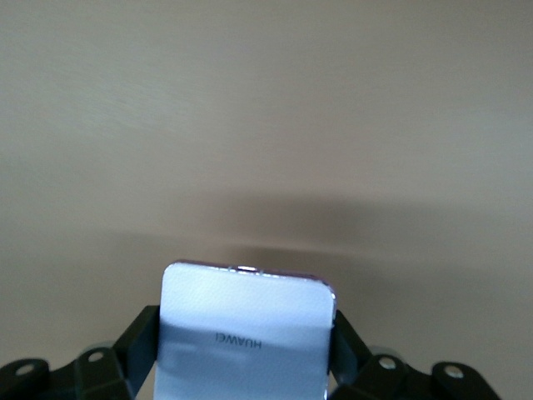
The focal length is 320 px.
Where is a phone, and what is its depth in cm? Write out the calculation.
Pixel: (245, 331)
Opposite edges: (160, 329), (329, 341)
Size in the image = √((329 − 160)² + (341 − 329)²) = 169 px
True size ≈ 7.1 cm
Distance = focal length × true size / size in the image = 320 × 7.1 / 169 = 13.4 cm
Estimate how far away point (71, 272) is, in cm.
22.6
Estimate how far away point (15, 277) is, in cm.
22.4
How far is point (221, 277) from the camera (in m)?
0.134
